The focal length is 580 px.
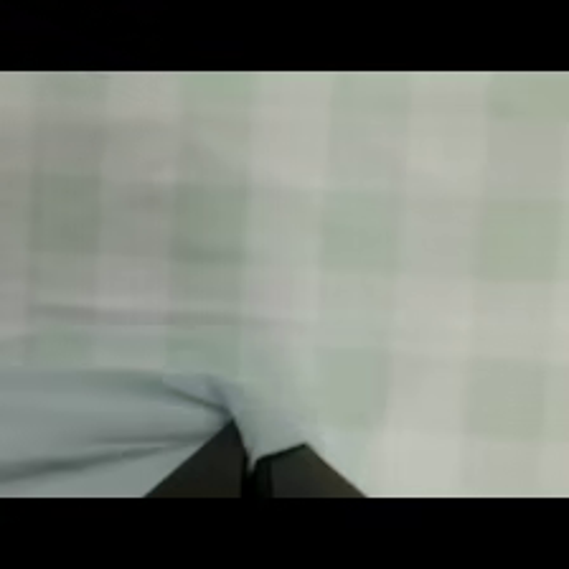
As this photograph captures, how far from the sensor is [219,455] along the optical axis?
15.6cm

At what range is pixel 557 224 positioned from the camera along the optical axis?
0.987ft

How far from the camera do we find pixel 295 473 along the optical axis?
0.144 metres

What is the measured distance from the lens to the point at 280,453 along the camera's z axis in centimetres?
16.0

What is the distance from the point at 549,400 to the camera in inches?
11.98

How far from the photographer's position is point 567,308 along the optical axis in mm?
301

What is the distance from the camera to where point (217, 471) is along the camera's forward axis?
14.5 cm

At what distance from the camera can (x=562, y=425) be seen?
30.5 centimetres

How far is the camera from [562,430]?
30.5 centimetres
